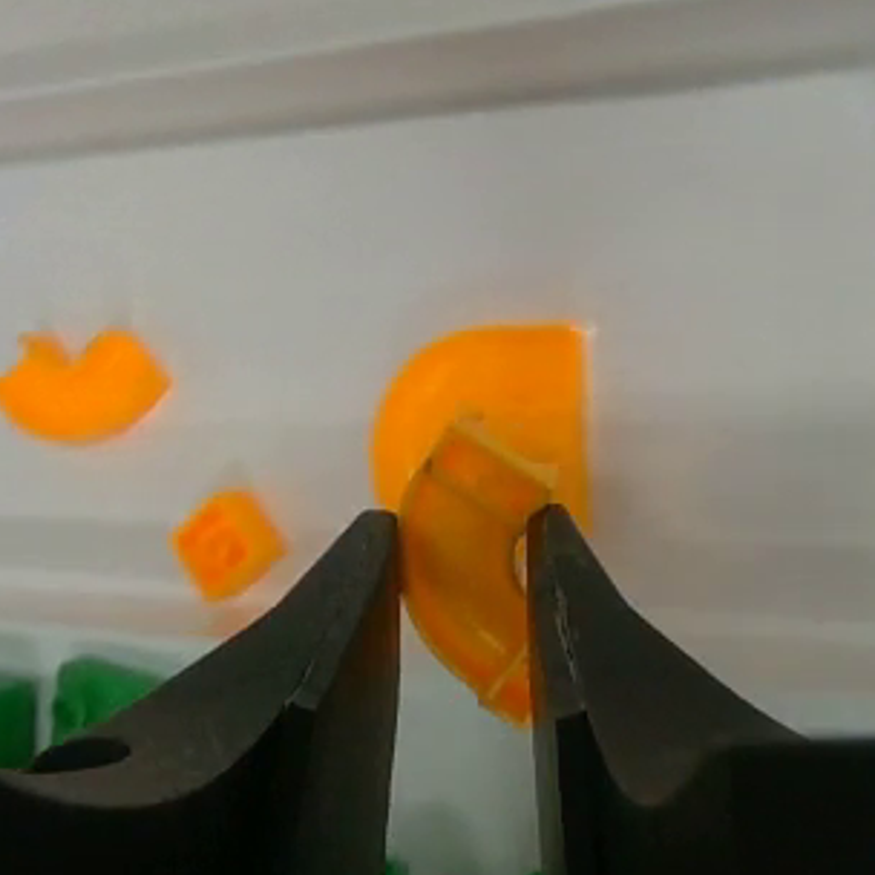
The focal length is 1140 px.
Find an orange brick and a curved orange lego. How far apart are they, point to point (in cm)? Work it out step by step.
Orange brick: at (228, 542), depth ≈ 22.6 cm
Curved orange lego: at (61, 398), depth ≈ 24.5 cm
Gap across the image ≈ 5.0 cm
Depth gap = 24.5 − 22.6 = 1.9 cm
Distance = √(gap across the image² + depth gap²) = √(5.0² + 1.9²) = 5.3 cm
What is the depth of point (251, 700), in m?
0.09
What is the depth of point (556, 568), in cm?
12.2
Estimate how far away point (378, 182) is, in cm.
22.3
